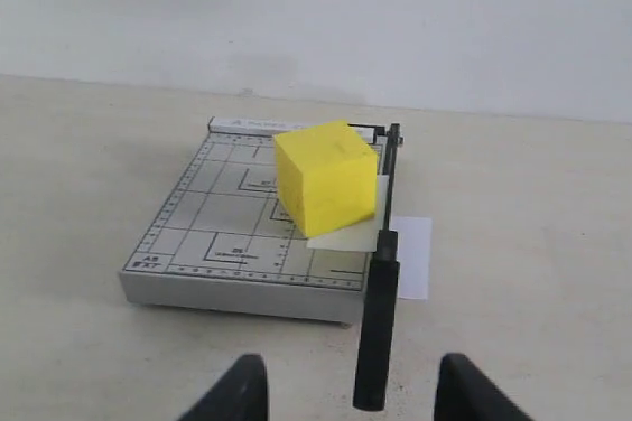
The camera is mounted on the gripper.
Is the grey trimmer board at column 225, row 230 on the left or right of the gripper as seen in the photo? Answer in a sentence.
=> The grey trimmer board at column 225, row 230 is positioned to the gripper's left.
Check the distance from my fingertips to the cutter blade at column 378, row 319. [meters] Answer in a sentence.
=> The distance from the fingertips to the cutter blade at column 378, row 319 is 0.206m.
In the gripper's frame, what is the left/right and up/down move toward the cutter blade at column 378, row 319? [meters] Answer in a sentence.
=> In gripper coordinates, pointing the fingers straight at the cutter blade at column 378, row 319 calls for a shift of 0.015m to the right and 0.083m down.
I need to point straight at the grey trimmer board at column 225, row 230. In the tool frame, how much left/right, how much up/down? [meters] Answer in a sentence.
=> In gripper coordinates, pointing the fingers straight at the grey trimmer board at column 225, row 230 calls for a shift of 0.099m to the left and 0.068m down.
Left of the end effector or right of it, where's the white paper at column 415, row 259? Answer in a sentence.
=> Compared with the jaws, the white paper at column 415, row 259 is off to the right.
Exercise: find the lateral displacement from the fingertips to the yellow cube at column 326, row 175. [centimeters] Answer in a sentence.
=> The arm's lateral step to align the jaws with the yellow cube at column 326, row 175 is 1.8cm to the left.
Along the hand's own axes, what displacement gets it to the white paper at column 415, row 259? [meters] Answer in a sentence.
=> Measured from the fingertips in the gripper's frame, the white paper at column 415, row 259 lies 0.053m to the right, 0.102m down and 0.331m forward.
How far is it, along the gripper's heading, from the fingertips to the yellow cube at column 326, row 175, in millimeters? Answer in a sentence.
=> Measured along the approach axis, the fingertips are short of the yellow cube at column 326, row 175 by 287mm.
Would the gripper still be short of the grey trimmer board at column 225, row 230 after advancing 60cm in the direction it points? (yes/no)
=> no
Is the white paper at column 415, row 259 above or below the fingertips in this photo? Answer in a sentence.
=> The white paper at column 415, row 259 appears above the fingertips in the photo.
